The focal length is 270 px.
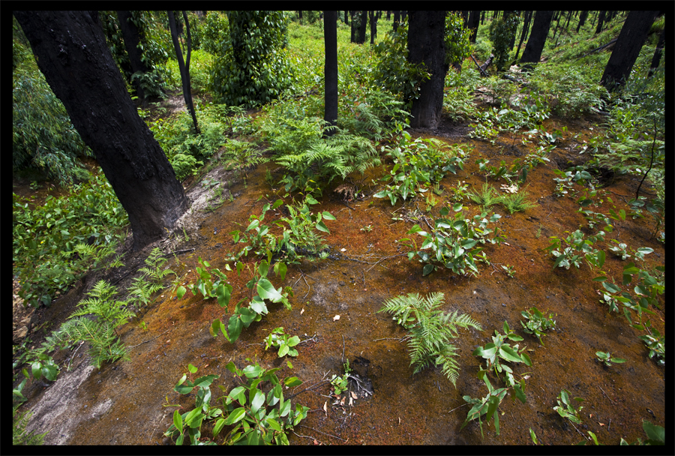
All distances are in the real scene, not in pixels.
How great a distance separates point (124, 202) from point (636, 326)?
4.94 meters

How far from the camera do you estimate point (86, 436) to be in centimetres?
165

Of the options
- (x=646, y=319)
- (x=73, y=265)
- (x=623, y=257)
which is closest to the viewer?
(x=646, y=319)

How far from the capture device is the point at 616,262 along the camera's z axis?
2.47m

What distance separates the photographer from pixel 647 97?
2.81 metres

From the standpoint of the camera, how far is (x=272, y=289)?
197 centimetres

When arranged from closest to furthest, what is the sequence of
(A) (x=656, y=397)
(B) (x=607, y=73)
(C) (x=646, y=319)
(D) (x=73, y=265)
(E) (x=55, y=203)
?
(A) (x=656, y=397), (C) (x=646, y=319), (D) (x=73, y=265), (E) (x=55, y=203), (B) (x=607, y=73)

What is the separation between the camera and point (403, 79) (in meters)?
4.61

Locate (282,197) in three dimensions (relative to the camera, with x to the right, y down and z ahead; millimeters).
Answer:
(-725, -399, 3615)

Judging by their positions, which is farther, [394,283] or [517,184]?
[517,184]

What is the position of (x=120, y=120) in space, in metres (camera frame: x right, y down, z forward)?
(-2.30, -1.14, 2.91)

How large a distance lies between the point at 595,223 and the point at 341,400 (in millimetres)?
3170

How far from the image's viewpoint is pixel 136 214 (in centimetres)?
331

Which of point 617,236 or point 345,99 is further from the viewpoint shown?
point 345,99

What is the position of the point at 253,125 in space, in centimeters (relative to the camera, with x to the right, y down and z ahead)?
(-172, -209, 561)

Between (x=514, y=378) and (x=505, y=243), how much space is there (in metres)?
1.42

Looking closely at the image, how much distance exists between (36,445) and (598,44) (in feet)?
84.5

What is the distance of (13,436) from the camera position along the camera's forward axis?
1648 millimetres

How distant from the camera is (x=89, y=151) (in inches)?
254

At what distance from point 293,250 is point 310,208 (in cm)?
93

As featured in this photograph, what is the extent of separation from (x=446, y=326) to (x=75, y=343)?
3057mm

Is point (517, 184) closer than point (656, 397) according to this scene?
No

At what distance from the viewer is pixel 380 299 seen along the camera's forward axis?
232 centimetres
